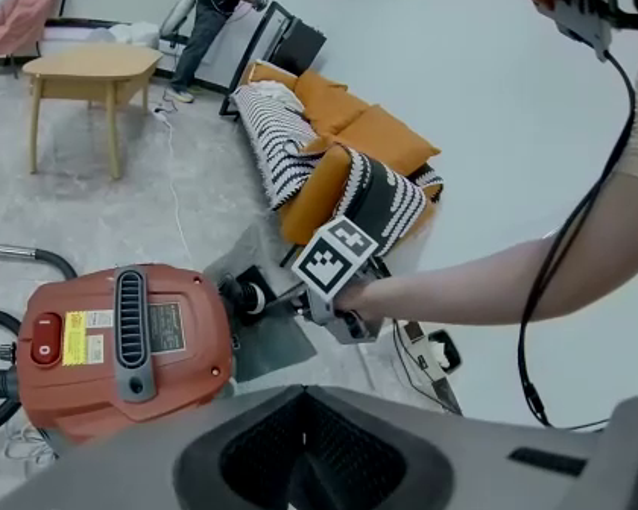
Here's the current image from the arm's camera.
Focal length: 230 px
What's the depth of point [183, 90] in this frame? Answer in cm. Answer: around 176.8 centimeters
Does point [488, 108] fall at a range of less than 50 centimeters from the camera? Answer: no
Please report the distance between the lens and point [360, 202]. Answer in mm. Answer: around 788 millimeters
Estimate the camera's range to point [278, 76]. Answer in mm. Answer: around 1571 millimeters
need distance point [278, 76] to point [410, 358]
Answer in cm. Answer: around 208.5 centimeters
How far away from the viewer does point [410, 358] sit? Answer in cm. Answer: around 92.2 centimeters
